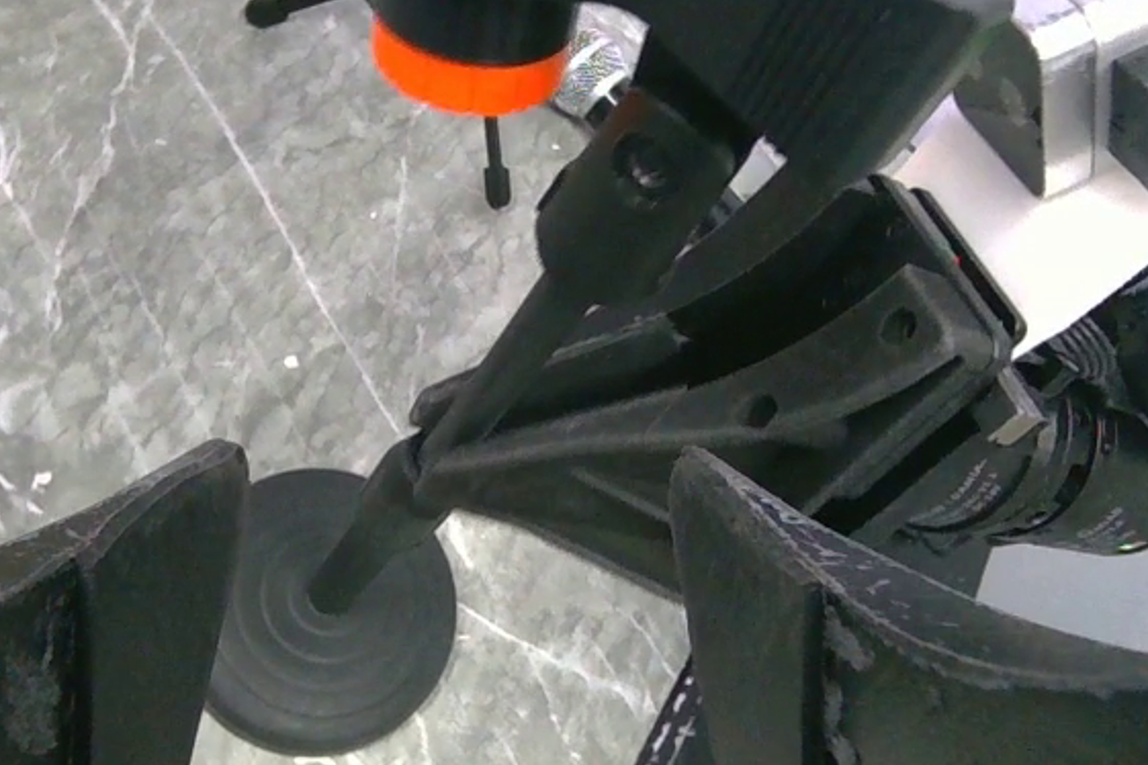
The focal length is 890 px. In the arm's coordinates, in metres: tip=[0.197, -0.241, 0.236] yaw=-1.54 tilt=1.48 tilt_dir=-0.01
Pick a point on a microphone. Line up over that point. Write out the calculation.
Microphone: pixel (594, 78)
Spot straight below the gripper: (264, 707)
Error right in the image ≈ 0.135 m
Error up in the image ≈ 0.357 m
Image right, in the arm's axes = (cos(yaw), sin(yaw)) = (cos(-1.54), sin(-1.54)) = (0.031, -1.000)
Image up, in the arm's axes = (-sin(yaw), cos(yaw)) = (1.000, 0.031)
Move = error right * image right + error up * image up = 0.135 * (0.031, -1.000) + 0.357 * (1.000, 0.031) = (0.361, -0.124) m
New position = tip + move = (0.197, -0.241) + (0.361, -0.124) = (0.558, -0.365) m
Distance to move = sqrt(0.361^2 + (-0.124)^2) = 0.382 m
Lined up to begin with (within 0.02 m)? 0.382 >= 0.02, so no
